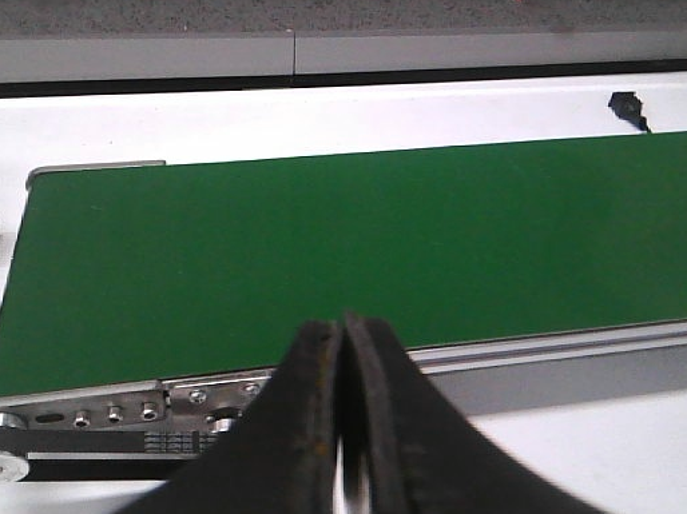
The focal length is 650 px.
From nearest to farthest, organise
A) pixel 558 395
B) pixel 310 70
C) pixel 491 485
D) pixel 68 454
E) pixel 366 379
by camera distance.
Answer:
1. pixel 491 485
2. pixel 366 379
3. pixel 68 454
4. pixel 558 395
5. pixel 310 70

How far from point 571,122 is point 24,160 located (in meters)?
0.45

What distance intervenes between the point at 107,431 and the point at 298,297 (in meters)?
0.11

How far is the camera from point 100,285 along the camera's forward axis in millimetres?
334

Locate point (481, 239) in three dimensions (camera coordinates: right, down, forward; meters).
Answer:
(0.078, -0.010, 0.371)

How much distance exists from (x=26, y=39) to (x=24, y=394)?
344 millimetres

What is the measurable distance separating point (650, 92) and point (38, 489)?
0.58 m

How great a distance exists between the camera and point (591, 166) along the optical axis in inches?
16.58

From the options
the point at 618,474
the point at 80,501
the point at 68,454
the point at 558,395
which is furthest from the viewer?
the point at 558,395

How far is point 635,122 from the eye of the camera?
22.67 inches

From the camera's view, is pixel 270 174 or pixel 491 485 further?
pixel 270 174

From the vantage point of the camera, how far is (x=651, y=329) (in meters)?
0.34

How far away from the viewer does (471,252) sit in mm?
363

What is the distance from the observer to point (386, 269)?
353mm

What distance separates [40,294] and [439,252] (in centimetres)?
20.6

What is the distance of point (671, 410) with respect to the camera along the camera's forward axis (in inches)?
15.21

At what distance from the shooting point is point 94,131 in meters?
0.52

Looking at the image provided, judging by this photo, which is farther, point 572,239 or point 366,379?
point 572,239

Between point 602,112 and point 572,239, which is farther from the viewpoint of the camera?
point 602,112

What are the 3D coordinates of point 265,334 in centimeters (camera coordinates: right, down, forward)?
(-3.8, 3.7, 31.9)

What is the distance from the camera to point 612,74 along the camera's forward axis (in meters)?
0.63

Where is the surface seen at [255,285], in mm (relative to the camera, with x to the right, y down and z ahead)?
(-45, 14, 339)

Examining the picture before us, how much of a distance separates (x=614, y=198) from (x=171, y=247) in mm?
264
